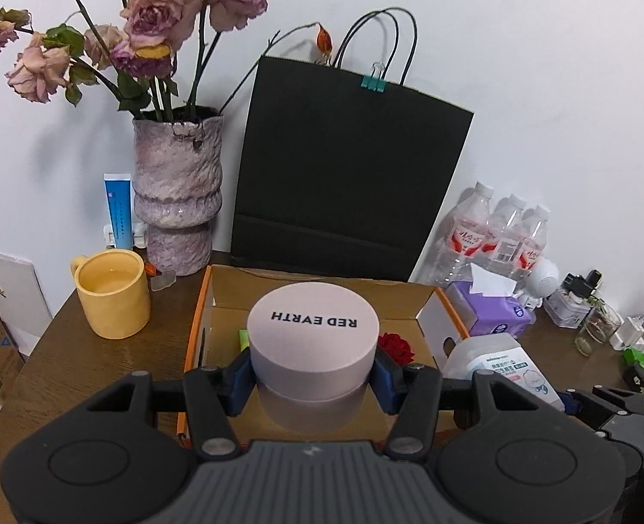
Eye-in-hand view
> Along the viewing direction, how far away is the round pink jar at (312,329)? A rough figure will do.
approx. 120 millimetres
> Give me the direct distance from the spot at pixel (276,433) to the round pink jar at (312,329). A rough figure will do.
approx. 236 millimetres
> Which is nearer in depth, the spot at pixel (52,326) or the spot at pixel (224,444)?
the spot at pixel (224,444)
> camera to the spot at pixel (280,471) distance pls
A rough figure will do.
approx. 51 millimetres
